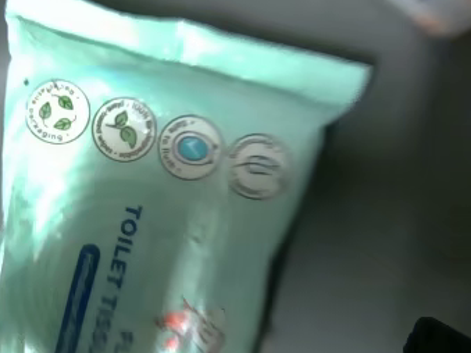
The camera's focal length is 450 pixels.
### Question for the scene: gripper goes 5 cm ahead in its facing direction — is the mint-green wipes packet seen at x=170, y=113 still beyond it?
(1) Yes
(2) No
(2)

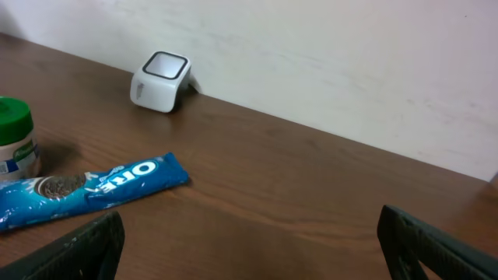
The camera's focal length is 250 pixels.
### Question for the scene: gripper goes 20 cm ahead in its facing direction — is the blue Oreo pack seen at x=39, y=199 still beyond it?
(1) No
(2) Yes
(1)

